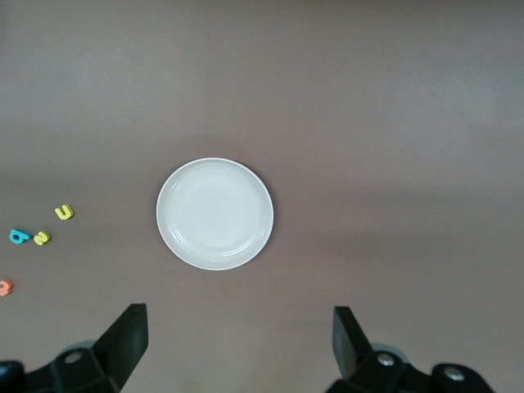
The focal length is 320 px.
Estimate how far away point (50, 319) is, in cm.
61.4
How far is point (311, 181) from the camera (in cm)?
55.0
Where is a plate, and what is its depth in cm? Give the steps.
Position in the image: (214, 205)
Edge pixels: (156, 214), (273, 214)
Size in the image = 273 - 156 = 117 px
Physical size: about 19.9 cm
Distance from the camera = focal length * physical size / size in the image = 320 * 19.9 / 117 = 54.4 cm
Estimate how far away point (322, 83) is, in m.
0.513
